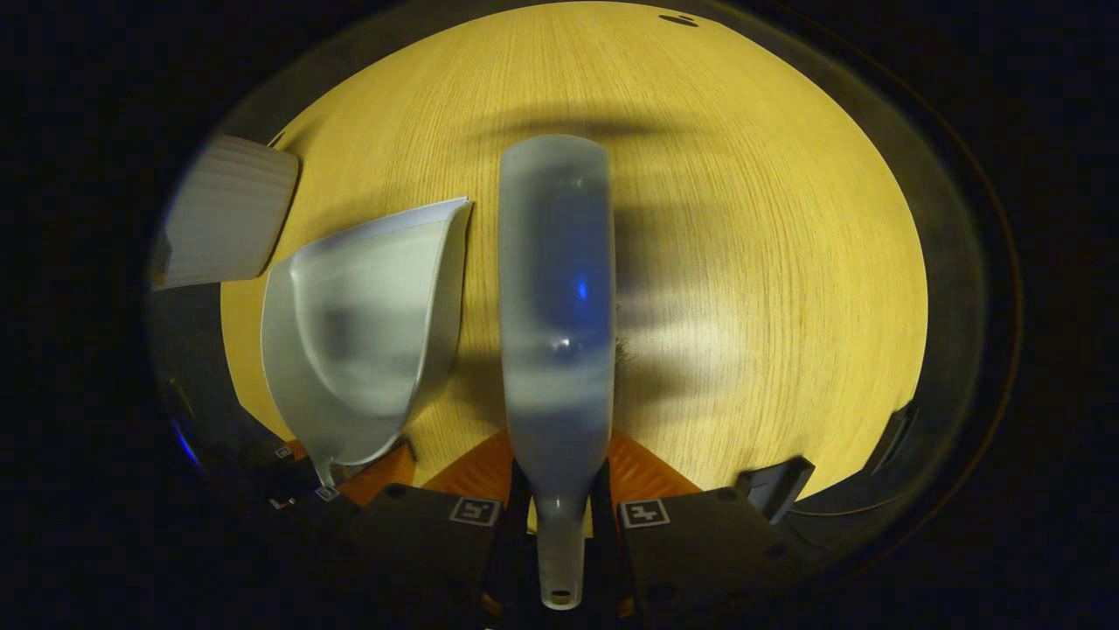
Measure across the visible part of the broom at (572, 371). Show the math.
Actual size ≈ 3.9 cm
Opposite edges: (503, 373), (614, 371)
Size in pixels = √((614 − 503)² + (373 − 371)²) = 111 px
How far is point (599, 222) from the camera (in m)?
0.088
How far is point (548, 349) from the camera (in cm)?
8.9
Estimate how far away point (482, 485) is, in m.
0.084
